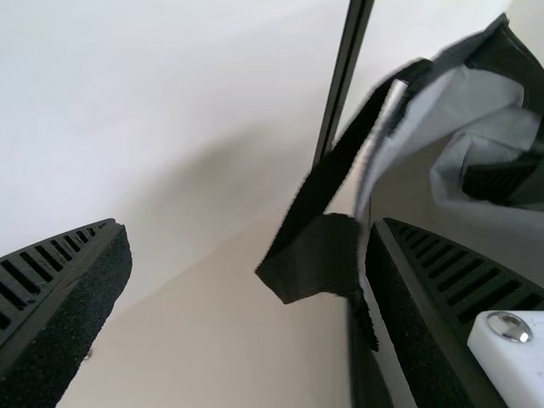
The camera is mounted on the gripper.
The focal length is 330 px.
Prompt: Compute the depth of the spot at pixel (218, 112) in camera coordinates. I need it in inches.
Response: 12.6 inches

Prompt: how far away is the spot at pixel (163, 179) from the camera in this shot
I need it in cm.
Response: 33.1 centimetres

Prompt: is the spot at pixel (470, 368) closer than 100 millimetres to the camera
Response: yep

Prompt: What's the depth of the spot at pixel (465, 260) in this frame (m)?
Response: 0.086 metres

